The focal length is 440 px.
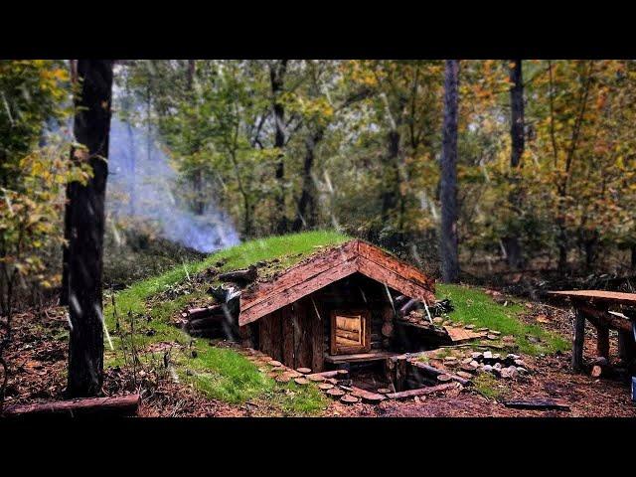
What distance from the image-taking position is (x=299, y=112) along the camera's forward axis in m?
19.4

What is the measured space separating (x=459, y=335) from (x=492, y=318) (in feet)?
4.47

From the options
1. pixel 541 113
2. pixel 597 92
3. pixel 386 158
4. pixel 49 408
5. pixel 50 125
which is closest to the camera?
pixel 49 408

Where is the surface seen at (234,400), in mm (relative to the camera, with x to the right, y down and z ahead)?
(-1101, 2130, 5824)

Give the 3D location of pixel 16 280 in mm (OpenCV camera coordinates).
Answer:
(-7915, 1108, 11656)

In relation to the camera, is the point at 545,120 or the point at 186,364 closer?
the point at 186,364

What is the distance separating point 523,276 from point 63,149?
41.7 ft

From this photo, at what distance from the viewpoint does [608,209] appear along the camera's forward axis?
11.6 metres

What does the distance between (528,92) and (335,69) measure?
8.77m

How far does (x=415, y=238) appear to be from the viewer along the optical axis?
2061 centimetres

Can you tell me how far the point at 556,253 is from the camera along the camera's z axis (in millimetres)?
14641

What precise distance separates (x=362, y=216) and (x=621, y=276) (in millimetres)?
9797

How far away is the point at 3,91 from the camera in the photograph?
21.8ft

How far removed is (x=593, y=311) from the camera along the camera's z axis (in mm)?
6898

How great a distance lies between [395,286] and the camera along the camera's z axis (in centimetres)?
814

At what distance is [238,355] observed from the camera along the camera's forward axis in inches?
293

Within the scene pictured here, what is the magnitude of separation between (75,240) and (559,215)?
39.2 ft

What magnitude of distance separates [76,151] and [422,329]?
7259 mm

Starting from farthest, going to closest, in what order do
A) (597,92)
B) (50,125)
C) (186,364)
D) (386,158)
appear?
(386,158) > (597,92) > (50,125) > (186,364)

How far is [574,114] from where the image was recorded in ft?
44.4

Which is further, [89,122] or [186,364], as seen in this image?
[186,364]

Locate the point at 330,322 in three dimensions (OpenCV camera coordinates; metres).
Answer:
(0.25, 1.71, 9.06)

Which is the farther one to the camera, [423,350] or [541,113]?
[541,113]
